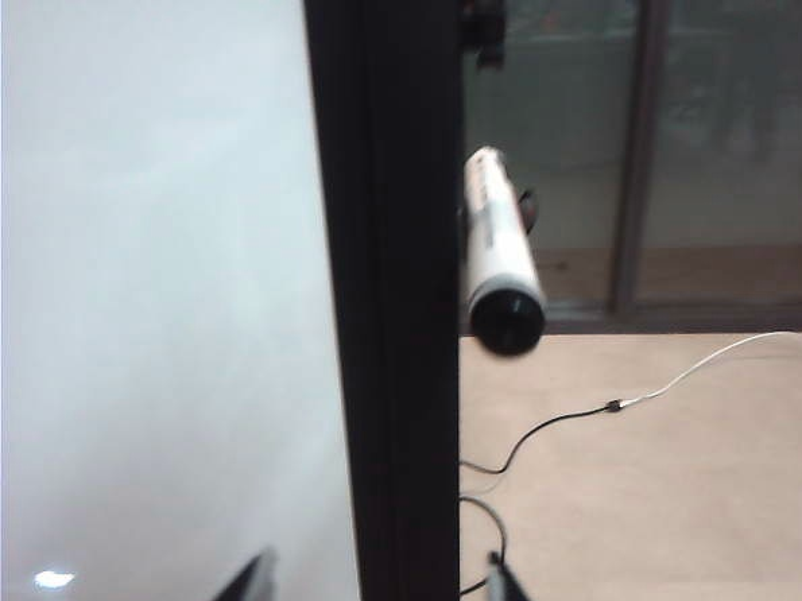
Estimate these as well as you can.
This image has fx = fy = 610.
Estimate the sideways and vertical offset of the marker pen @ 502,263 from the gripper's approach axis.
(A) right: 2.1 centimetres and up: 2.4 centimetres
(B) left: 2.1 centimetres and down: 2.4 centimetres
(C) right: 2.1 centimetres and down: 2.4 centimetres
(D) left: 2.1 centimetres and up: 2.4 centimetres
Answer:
A
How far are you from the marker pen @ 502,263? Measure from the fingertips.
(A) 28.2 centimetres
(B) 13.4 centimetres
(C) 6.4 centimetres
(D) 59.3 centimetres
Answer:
C
